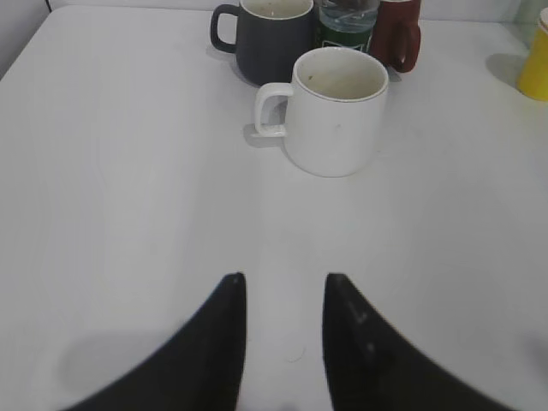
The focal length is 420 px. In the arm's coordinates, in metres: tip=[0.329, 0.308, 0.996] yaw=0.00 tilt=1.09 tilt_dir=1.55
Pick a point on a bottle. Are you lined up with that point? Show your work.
Bottle: at (347, 20)
Spot straight below the gripper: below the image
Offset right in the image: about 0.069 m
Offset up in the image: about 0.349 m
Image right, in the arm's axes = (cos(yaw), sin(yaw)) = (cos(0.00), sin(0.00)) = (1.000, 0.000)
Image up, in the arm's axes = (-sin(yaw), cos(yaw)) = (0.000, 1.000)
Move = offset right * image right + offset up * image up = 0.069 * (1.000, 0.000) + 0.349 * (0.000, 1.000) = (0.069, 0.349) m
New position = tip + move = (0.329, 0.308) + (0.069, 0.349) = (0.398, 0.657) m
Distance to move = sqrt(0.069^2 + 0.349^2) = 0.356 m
Lined up (within 0.02 m)? 0.356 >= 0.02, so no
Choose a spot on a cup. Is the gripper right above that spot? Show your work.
Cup: at (345, 137)
Spot straight below the gripper: below the image
Offset right in the image: about 0.060 m
Offset up in the image: about 0.219 m
Image right, in the arm's axes = (cos(yaw), sin(yaw)) = (cos(0.00), sin(0.00)) = (1.000, 0.000)
Image up, in the arm's axes = (-sin(yaw), cos(yaw)) = (0.000, 1.000)
Move = offset right * image right + offset up * image up = 0.060 * (1.000, 0.000) + 0.219 * (0.000, 1.000) = (0.060, 0.219) m
New position = tip + move = (0.329, 0.308) + (0.060, 0.219) = (0.389, 0.527) m
Distance to move = sqrt(0.060^2 + 0.219^2) = 0.227 m
Lined up (within 0.02 m)? 0.227 >= 0.02, so no
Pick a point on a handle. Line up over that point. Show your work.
Handle: at (269, 90)
Spot straight below the gripper: below the image
Offset right in the image: about -0.006 m
Offset up in the image: about 0.253 m
Image right, in the arm's axes = (cos(yaw), sin(yaw)) = (cos(0.00), sin(0.00)) = (1.000, 0.000)
Image up, in the arm's axes = (-sin(yaw), cos(yaw)) = (0.000, 1.000)
Move = offset right * image right + offset up * image up = -0.006 * (1.000, 0.000) + 0.253 * (0.000, 1.000) = (-0.006, 0.253) m
New position = tip + move = (0.329, 0.308) + (-0.006, 0.253) = (0.323, 0.561) m
Distance to move = sqrt((-0.006)^2 + 0.253^2) = 0.253 m
Lined up already (within 0.02 m)? 0.253 >= 0.02, so no
